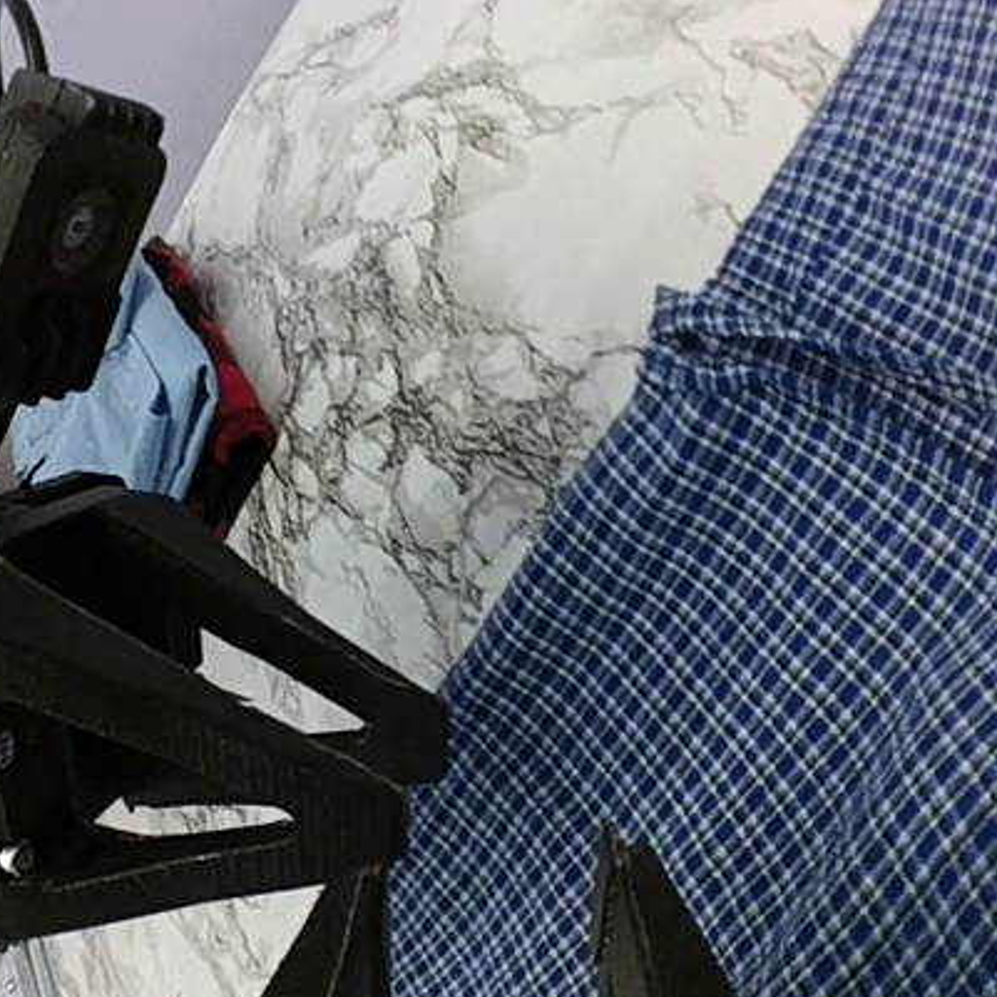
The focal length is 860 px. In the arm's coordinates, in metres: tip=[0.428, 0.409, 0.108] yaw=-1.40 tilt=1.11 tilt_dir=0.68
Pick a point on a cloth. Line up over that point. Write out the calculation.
Cloth: at (886, 625)
Spot straight below the gripper: (746, 869)
Error right in the image ≈ 0.033 m
Error up in the image ≈ 0.040 m
Image right, in the arm's axes = (cos(yaw), sin(yaw)) = (cos(-1.40), sin(-1.40)) = (0.170, -0.985)
Image up, in the arm's axes = (-sin(yaw), cos(yaw)) = (0.985, 0.170)
Move = error right · image right + error up · image up = 0.033 · (0.170, -0.985) + 0.040 · (0.985, 0.170) = (0.045, -0.026) m
Goal = tip + move = (0.428, 0.409) + (0.045, -0.026) = (0.473, 0.383) m
Length of the move = √(0.045² + (-0.026)²) = 0.052 m
Already lined up (within 0.02 m)? 0.052 ≥ 0.02, so no
